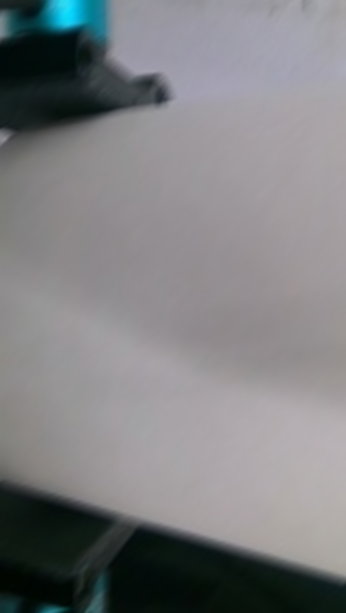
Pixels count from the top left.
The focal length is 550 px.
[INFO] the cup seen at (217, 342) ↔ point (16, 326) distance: 2.3 cm.
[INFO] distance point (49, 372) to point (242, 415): 2.1 cm.
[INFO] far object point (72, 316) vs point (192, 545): Point (192, 545).
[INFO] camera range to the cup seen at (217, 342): 5.3 cm.
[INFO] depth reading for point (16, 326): 6.1 cm.
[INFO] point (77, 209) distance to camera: 6.0 cm.
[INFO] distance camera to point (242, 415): 5.3 cm.
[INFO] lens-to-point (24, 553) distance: 6.8 cm.
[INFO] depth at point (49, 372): 6.0 cm.
